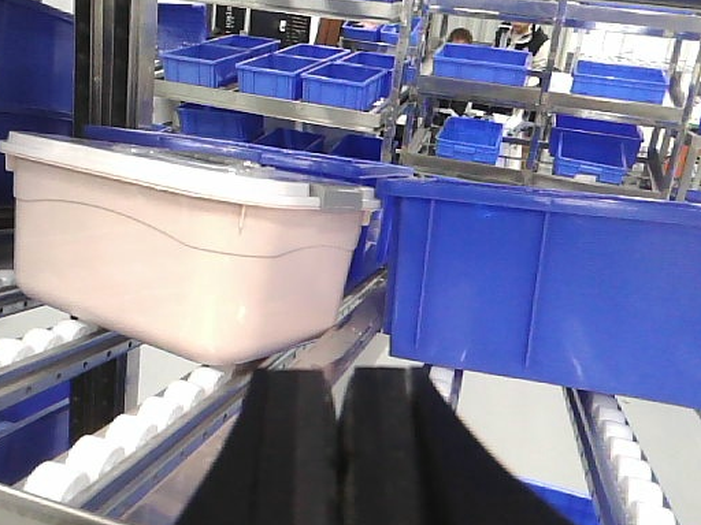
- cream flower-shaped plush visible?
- No.
- Find a big blue bin. Give the pixel, then the depth in m.
- (581, 287), 0.594 meters
- Can the camera see the roller lane right now?
- Yes.
- What is the depth value of the surface at (329, 280)?
- 0.588 meters.
